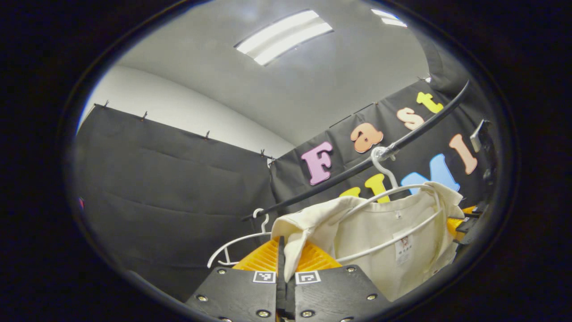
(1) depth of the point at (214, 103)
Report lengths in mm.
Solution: 1896 millimeters
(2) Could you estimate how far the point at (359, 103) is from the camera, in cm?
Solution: 218.2 centimeters
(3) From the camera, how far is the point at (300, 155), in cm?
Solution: 134.0 centimeters
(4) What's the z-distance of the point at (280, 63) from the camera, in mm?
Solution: 1592 millimeters
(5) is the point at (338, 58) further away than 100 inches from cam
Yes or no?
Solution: no
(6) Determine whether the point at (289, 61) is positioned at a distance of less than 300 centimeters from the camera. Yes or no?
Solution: yes
